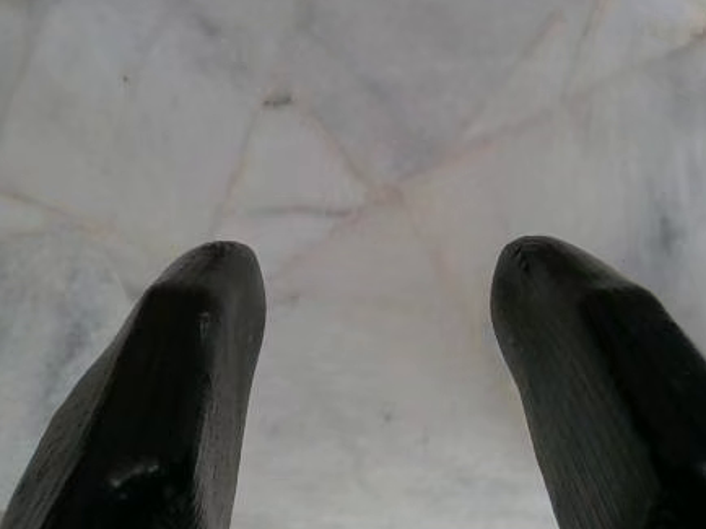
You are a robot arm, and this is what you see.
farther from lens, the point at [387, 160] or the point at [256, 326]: point at [387, 160]
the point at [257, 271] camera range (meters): 0.100
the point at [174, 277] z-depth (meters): 0.081
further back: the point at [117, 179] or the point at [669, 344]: point at [117, 179]
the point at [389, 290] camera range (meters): 0.699
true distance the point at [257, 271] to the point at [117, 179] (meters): 0.735
